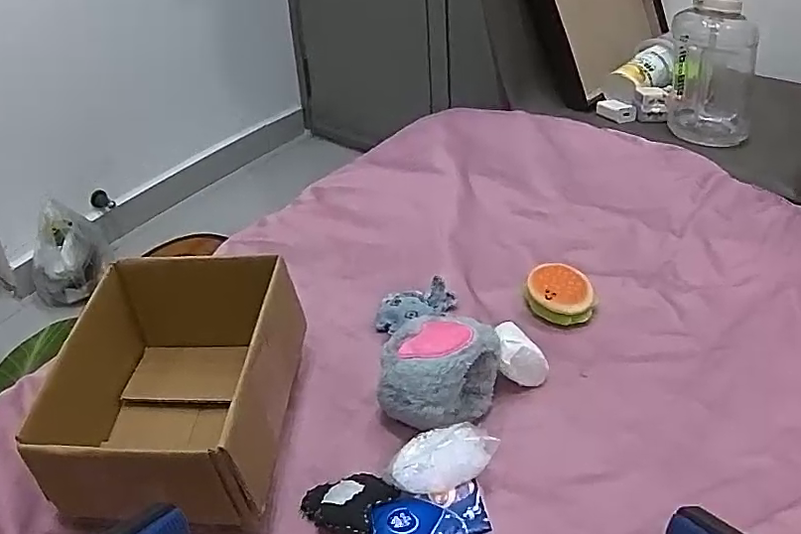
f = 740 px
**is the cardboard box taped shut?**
no, it's open

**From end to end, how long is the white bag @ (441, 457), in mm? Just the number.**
70

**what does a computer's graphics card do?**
it handles drawing the images and video you see on the screen.

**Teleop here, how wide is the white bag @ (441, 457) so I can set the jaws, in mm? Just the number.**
43

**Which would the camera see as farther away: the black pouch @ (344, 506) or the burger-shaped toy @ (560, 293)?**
burger-shaped toy

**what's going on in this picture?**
an open cardboard box sits on a pink cover next to a fuzzy grey item, a round orange and green toy with a face, and a few small packages.

